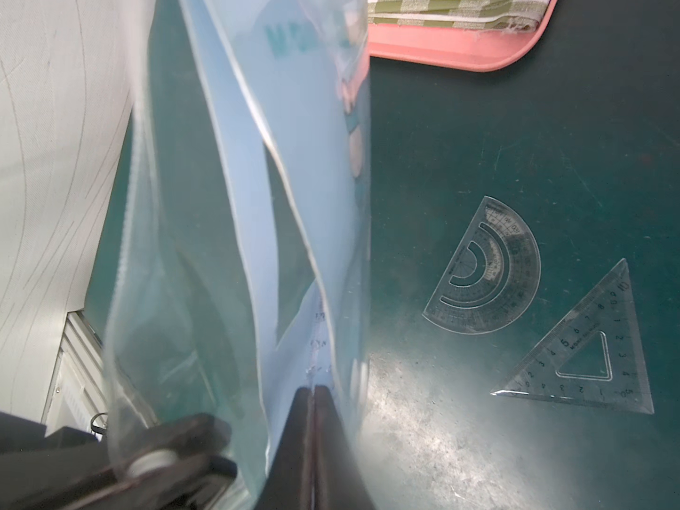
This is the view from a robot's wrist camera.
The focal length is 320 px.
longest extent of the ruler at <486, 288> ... 88 millimetres.
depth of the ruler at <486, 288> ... 235 millimetres.
